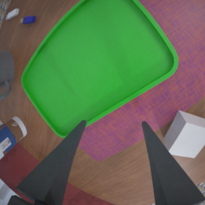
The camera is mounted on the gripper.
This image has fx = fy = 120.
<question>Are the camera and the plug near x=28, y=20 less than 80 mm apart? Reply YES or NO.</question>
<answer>NO.</answer>
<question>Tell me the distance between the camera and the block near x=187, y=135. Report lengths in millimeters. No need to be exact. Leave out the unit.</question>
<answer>113</answer>
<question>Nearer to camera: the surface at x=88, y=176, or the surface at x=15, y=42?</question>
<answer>surface at x=15, y=42</answer>
